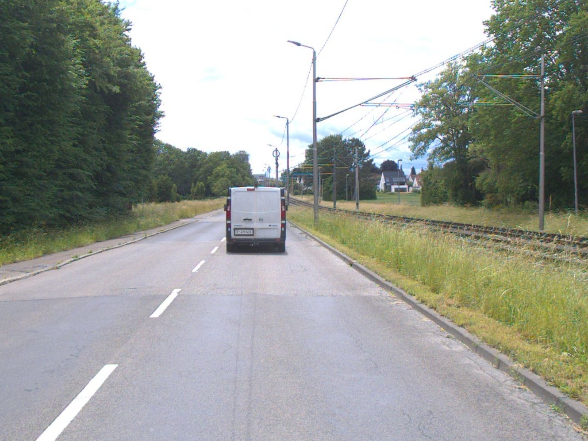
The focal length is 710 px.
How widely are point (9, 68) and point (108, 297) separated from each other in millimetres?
15629

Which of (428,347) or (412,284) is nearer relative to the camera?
(428,347)

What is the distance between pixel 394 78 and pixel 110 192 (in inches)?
689

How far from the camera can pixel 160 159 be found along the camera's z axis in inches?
2135

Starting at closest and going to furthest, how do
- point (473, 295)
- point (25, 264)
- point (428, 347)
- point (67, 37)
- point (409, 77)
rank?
point (428, 347) < point (473, 295) < point (25, 264) < point (67, 37) < point (409, 77)

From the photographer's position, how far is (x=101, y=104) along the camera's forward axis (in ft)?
124

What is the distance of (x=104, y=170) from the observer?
38.7m

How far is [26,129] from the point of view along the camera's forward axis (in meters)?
27.2

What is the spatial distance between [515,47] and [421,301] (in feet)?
130

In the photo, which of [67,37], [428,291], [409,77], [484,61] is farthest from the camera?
[484,61]

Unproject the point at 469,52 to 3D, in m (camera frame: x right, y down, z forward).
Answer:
(12.66, -11.56, 51.53)

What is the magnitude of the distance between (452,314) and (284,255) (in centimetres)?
1126

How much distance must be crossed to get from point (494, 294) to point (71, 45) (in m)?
22.6

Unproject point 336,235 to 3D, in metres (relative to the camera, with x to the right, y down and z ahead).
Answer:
(1.61, 0.52, 26.87)

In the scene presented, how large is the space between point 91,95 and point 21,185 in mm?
9887

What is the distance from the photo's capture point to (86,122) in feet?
114

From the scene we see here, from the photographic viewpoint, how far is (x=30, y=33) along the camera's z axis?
79.0 feet

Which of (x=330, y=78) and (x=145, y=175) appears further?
(x=145, y=175)

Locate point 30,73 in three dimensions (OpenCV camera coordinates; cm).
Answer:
(-970, -515, 2593)

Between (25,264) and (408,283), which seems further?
(25,264)

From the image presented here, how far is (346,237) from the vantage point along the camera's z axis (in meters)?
24.6

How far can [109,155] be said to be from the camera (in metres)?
39.4

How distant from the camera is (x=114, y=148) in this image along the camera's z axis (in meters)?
39.9
